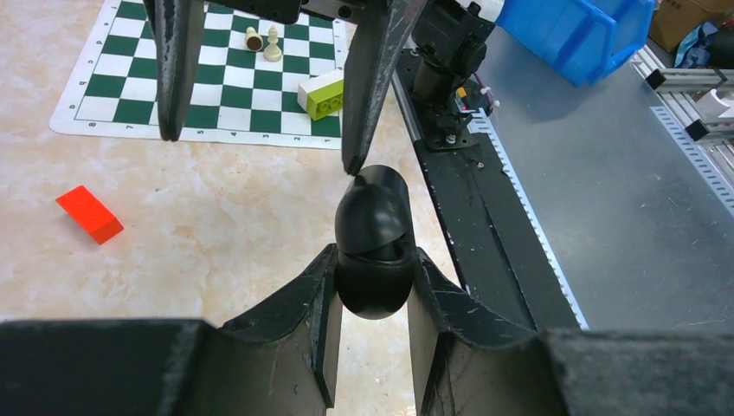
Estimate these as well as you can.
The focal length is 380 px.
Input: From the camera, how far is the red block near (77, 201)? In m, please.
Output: 0.339 meters.
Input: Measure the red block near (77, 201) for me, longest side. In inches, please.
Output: 2.2 inches.
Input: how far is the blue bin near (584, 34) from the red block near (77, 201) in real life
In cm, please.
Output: 69.9 centimeters.
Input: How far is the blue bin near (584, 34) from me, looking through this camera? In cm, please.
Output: 57.7 centimeters.
